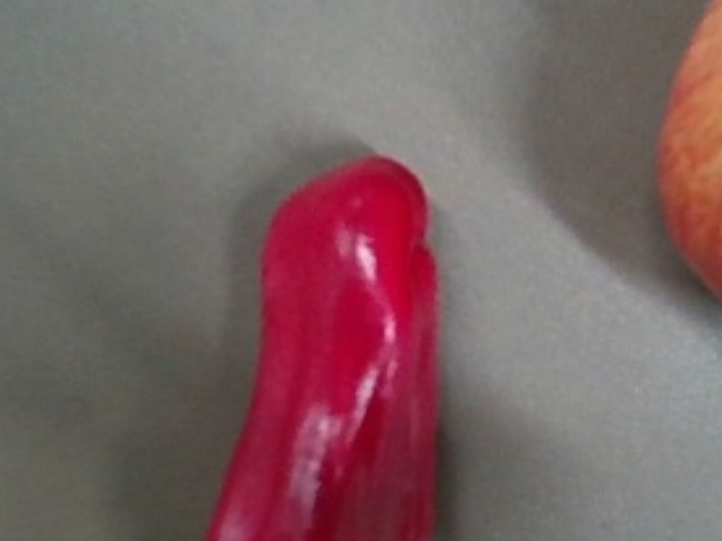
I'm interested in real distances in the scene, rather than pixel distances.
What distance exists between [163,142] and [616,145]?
77 millimetres

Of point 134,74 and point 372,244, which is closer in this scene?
point 372,244

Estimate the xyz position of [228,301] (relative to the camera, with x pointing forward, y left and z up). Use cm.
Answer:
(17.9, 2.3, -0.6)

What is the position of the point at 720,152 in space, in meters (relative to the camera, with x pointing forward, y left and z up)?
(0.124, -0.044, 0.014)

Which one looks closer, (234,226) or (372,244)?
(372,244)

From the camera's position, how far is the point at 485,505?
7.20 inches

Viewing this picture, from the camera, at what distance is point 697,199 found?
0.130 meters

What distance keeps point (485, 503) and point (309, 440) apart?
0.146 ft

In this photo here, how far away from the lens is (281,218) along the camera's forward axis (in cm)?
15.8

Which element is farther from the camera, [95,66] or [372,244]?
[95,66]

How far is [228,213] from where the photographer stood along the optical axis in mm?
177

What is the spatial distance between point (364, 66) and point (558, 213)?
4.1cm

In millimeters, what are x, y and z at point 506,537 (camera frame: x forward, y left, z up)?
(184, -27, -49)

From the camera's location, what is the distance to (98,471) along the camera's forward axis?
183 mm

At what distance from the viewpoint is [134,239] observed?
0.177 metres

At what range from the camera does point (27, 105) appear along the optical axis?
0.572 ft

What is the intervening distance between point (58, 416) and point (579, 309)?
94 mm

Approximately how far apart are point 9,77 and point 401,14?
0.066 metres

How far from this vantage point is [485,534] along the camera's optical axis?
0.184 m

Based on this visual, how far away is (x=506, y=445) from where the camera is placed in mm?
182

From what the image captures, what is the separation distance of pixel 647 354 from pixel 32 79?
116mm
